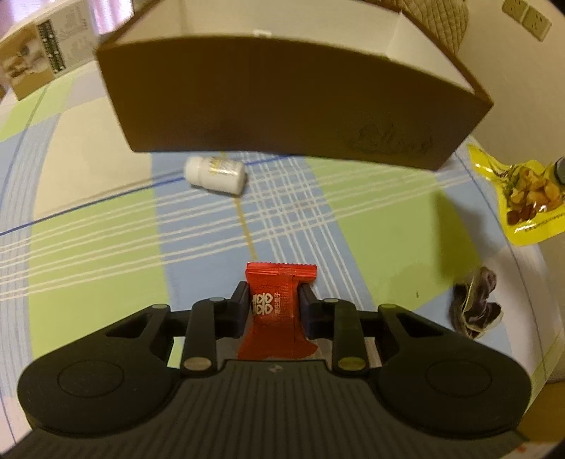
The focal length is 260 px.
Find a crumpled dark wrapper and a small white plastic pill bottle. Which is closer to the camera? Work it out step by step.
Crumpled dark wrapper: pixel (475, 305), depth ~ 15.6 cm
Small white plastic pill bottle: pixel (215, 175), depth ~ 20.2 cm
Comparison: 15.6 < 20.2
Answer: crumpled dark wrapper
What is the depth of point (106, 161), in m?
0.222
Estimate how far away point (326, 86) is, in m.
0.172
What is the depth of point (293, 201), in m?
0.224
